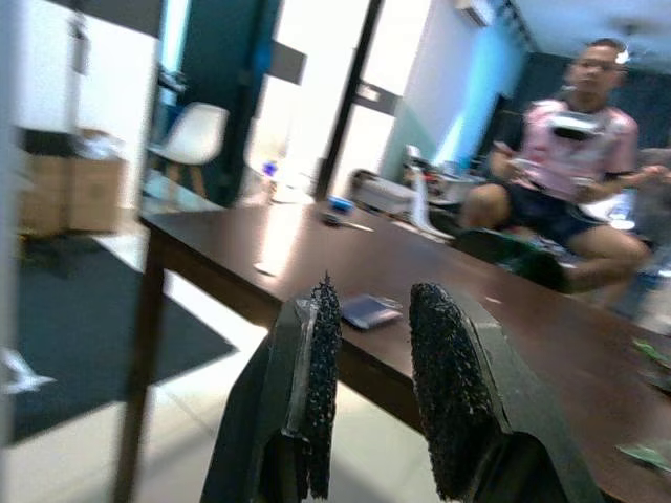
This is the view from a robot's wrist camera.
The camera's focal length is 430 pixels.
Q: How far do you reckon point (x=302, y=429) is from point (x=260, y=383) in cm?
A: 1.2 centimeters
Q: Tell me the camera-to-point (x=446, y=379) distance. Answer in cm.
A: 8.3 centimeters
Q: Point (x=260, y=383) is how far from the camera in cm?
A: 7.5 centimeters
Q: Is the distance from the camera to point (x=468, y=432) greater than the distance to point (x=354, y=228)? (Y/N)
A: N
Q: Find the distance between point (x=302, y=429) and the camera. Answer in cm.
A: 6.8 centimeters
